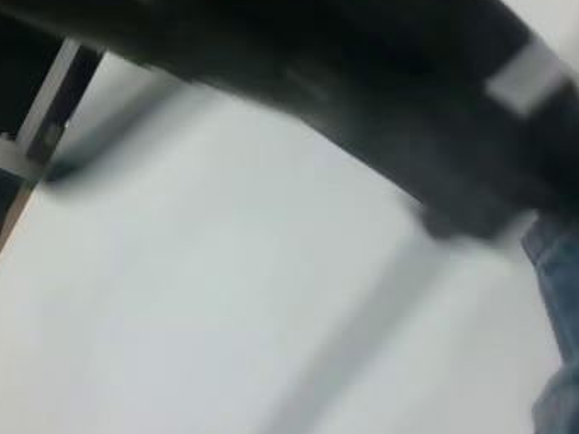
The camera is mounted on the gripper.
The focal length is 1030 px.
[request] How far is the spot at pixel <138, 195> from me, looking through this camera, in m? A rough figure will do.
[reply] Somewhere near 0.68 meters.
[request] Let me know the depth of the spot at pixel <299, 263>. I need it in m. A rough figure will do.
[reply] It's roughly 0.53 meters from the lens.
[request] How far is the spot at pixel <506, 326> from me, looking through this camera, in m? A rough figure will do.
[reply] About 0.43 meters from the camera.
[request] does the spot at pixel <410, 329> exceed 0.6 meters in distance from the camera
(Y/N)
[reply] N
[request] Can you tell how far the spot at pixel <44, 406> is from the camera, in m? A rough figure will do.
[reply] Its depth is about 0.69 meters.
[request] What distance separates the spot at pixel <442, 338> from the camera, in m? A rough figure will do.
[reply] Estimated at 0.45 meters.
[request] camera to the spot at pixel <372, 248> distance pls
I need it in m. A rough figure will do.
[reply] Around 0.50 meters.
